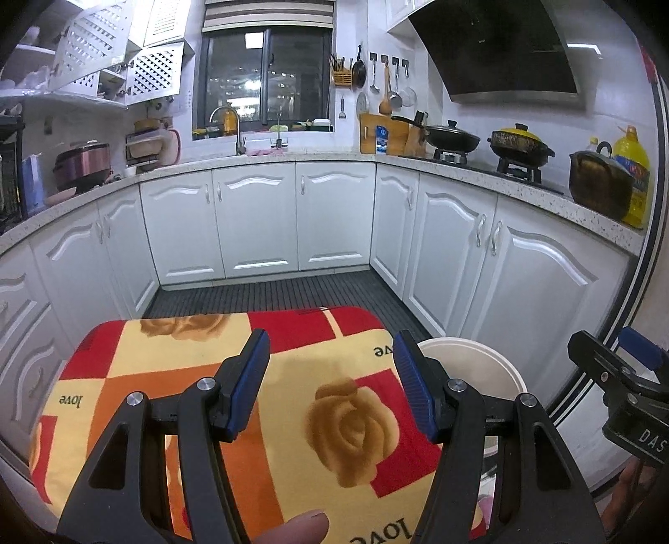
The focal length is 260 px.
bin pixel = (480, 356)
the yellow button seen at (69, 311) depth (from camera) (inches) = Yellow button not found.
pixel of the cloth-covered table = (175, 376)
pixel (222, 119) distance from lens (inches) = 60.3
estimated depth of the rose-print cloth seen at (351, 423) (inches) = 10.2
